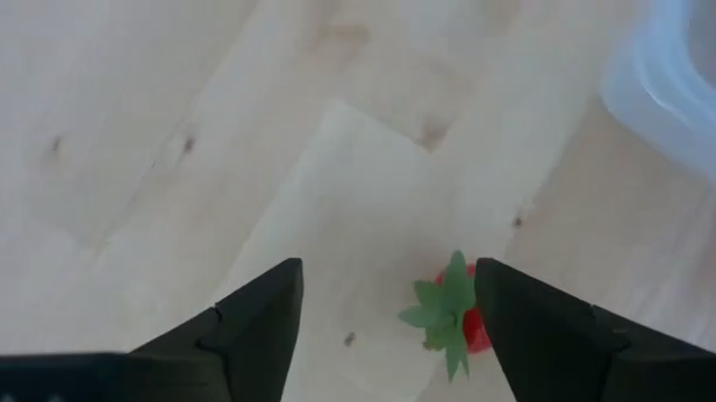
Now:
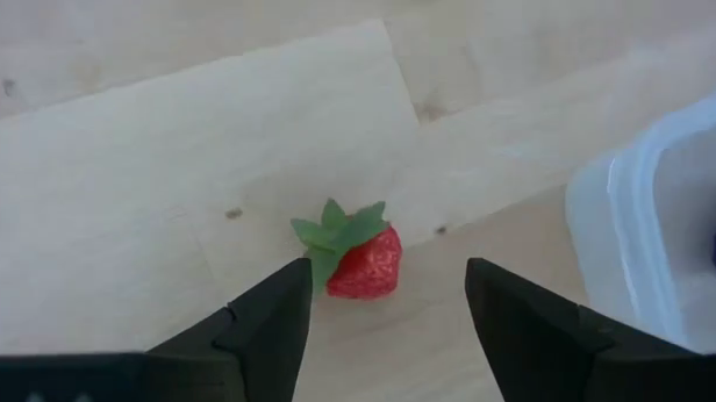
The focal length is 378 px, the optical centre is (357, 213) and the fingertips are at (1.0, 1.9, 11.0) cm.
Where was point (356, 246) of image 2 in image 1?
[469, 310]
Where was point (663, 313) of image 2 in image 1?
out of view
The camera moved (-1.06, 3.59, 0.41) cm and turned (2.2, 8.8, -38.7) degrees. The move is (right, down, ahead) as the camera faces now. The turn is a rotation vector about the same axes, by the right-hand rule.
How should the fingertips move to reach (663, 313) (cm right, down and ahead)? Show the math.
Match in image 1: out of view, so can't triangulate
Depth by eye ≈ 13.2 cm
Right of the camera ≈ 10.9 cm
Down from the camera ≈ 3.5 cm
Offset = (right, down, depth) - fingertips = (10.9, 3.5, 13.2) - (1.0, 1.9, 11.0) = (9.9, 1.6, 2.2) cm
Between the fingers? no
